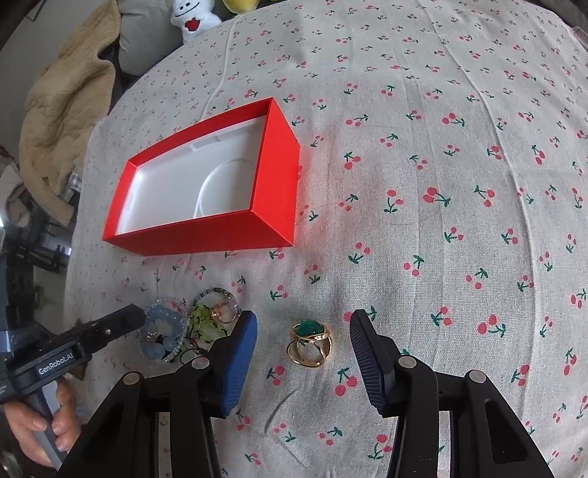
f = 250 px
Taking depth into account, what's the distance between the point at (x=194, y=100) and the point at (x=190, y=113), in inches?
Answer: 1.4 inches
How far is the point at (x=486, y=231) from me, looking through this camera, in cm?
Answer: 11.3 centimetres
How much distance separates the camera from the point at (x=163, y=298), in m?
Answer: 0.199 metres
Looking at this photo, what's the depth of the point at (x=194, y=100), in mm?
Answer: 298 millimetres
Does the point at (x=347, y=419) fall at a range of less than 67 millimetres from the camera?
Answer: Nope
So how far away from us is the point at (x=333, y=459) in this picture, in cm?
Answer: 9.9 centimetres
